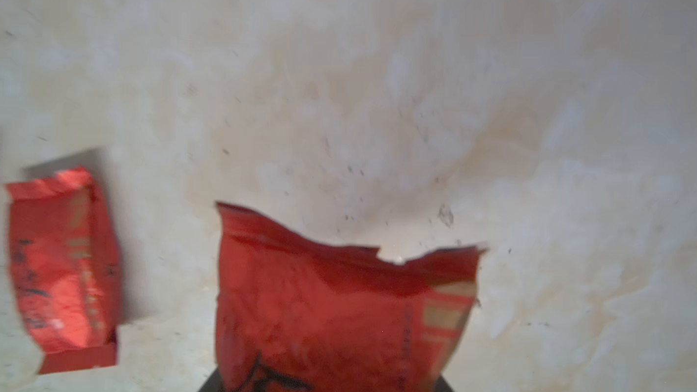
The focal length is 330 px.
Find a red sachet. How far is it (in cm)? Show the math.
Pixel: (63, 244)
Opposite edges: (54, 175), (78, 369)
Size in the image = √((78 - 54)² + (369 - 175)²) = 195 px
Physical size ≈ 9.9 cm
Distance from the camera = focal length × physical size / size in the image = 330 × 9.9 / 195 = 16.8 cm
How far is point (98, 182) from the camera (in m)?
0.187
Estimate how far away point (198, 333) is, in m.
0.190
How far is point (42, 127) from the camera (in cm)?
18.9
